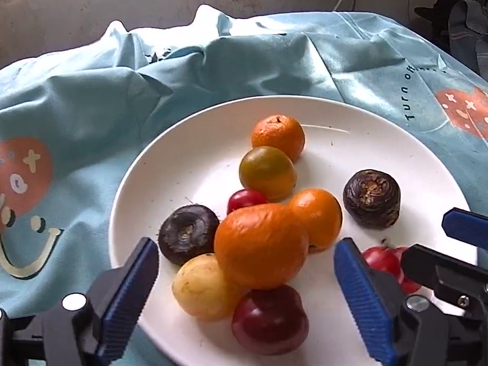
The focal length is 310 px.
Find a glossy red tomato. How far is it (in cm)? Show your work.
Position in the image: (240, 197)
Edges: (227, 203), (262, 193)
Size in pixels = √((262 - 227)² + (203 - 193)²) = 36 px
Actual size ≈ 2.4 cm
Distance = focal length · actual size / size in pixels = 310 · 2.4 / 36 = 20.7 cm
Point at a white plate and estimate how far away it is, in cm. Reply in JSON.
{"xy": [190, 162], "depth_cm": 25.2}
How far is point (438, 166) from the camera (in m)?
0.221
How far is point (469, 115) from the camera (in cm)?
31.2
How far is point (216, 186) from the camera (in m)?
0.245
